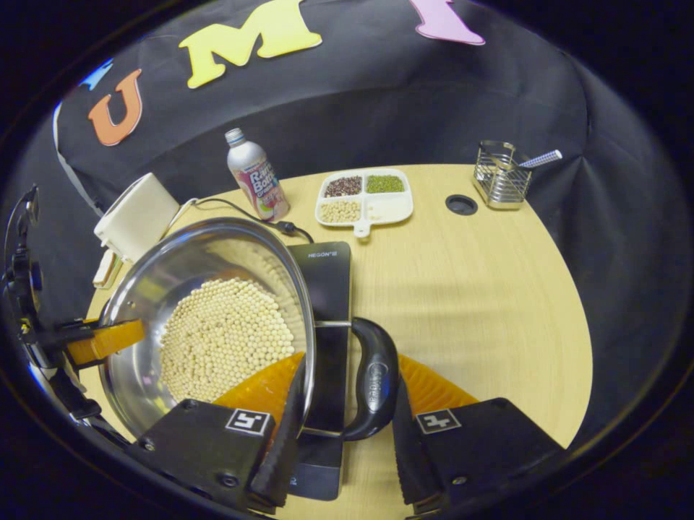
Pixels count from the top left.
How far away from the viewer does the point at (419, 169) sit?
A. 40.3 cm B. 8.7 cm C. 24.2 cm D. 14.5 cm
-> A
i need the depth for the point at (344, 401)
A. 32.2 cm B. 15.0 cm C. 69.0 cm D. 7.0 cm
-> B
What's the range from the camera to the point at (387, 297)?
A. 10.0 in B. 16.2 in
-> A
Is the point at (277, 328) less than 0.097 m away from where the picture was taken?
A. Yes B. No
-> B
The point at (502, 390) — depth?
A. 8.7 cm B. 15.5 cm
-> B
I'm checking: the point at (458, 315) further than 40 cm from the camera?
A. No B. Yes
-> A
